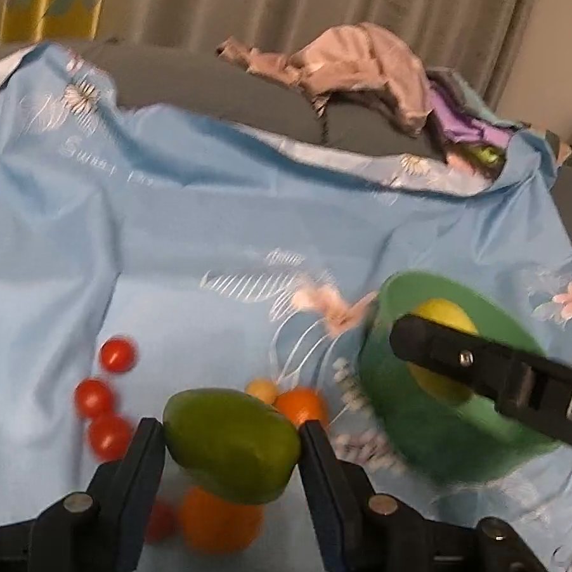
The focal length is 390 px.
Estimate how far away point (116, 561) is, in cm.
6.2
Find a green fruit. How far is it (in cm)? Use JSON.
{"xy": [232, 442], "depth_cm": 10.0}
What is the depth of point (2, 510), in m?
0.176
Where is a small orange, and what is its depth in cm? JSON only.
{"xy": [214, 525], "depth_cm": 17.3}
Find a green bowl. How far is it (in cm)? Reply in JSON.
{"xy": [457, 444], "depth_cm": 21.7}
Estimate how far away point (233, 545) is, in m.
0.173
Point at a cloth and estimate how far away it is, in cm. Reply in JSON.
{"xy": [366, 61], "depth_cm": 52.2}
